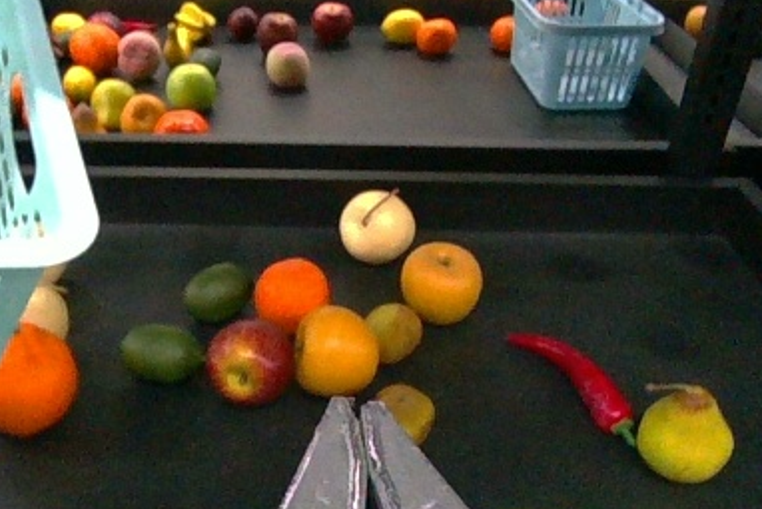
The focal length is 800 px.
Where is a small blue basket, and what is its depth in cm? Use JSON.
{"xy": [583, 32], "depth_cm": 134.8}
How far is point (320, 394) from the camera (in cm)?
74.1
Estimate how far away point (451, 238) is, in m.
1.00
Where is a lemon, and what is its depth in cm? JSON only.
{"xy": [685, 436], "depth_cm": 64.4}
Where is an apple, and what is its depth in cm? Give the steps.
Position in the image: (250, 358)
Edges: (206, 362), (294, 362)
Apparent size = 294 - 206 = 88 px
Physical size ~ 8.0 cm
Depth = focal length * physical size / apparent size = 800 * 8.0 / 88 = 72.7 cm
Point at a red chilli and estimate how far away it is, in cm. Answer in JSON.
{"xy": [593, 384], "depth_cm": 74.0}
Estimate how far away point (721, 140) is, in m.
1.01
